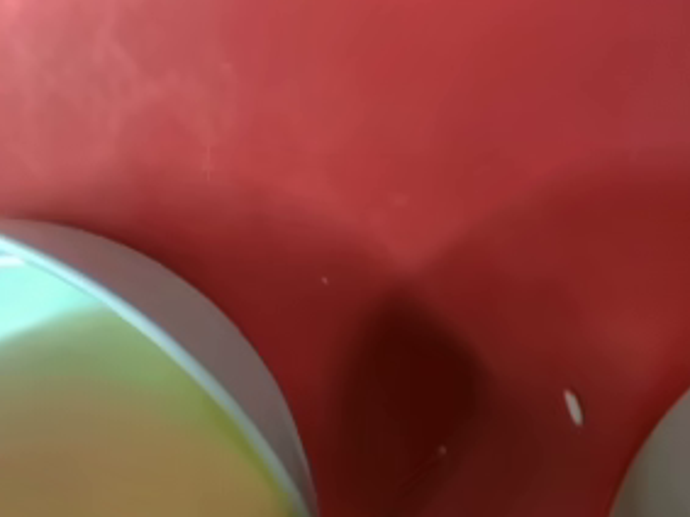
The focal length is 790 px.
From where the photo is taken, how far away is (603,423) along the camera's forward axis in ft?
0.444

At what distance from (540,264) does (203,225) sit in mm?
56

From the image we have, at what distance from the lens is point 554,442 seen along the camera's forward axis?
0.137 meters

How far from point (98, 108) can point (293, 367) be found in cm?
5.5

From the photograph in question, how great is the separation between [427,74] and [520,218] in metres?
0.027

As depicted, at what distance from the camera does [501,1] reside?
122 millimetres

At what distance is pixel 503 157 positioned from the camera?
0.127 m

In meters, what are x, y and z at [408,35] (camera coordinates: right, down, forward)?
(0.010, -0.035, 0.124)

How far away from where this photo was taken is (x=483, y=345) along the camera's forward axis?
0.134 metres

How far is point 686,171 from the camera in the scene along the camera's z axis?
4.93 inches

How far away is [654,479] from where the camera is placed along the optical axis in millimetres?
117

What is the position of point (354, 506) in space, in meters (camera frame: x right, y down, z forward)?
(0.002, 0.045, 0.143)

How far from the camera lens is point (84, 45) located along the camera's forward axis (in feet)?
0.419

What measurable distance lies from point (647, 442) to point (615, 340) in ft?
0.061

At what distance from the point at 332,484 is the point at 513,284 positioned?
4.8 cm

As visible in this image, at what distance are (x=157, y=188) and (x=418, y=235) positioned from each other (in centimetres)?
4.4

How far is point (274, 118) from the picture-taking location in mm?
128

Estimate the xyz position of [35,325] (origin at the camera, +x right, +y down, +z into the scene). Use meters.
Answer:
(-0.053, 0.011, 0.132)
